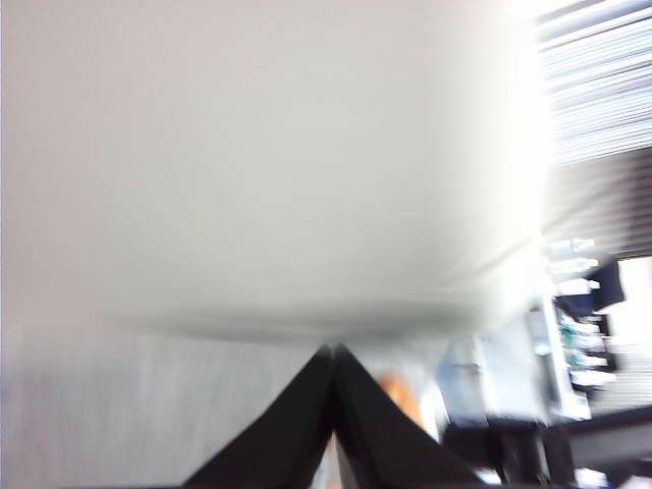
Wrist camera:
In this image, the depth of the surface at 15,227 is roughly 20 centimeters.
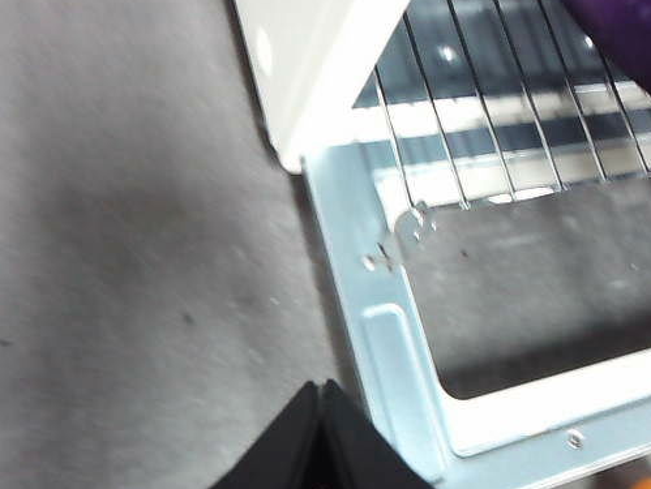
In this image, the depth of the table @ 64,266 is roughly 26 centimeters.
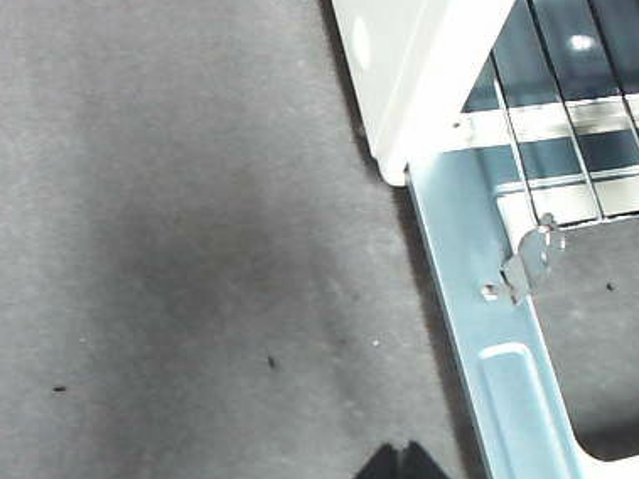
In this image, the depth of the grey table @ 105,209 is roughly 31 centimeters.
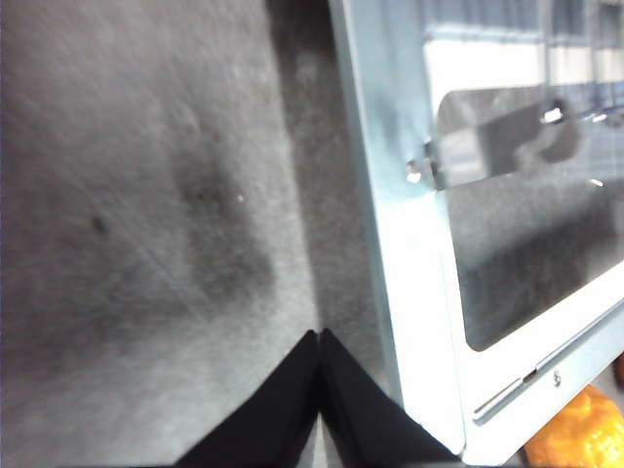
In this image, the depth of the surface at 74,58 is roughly 11 centimeters.
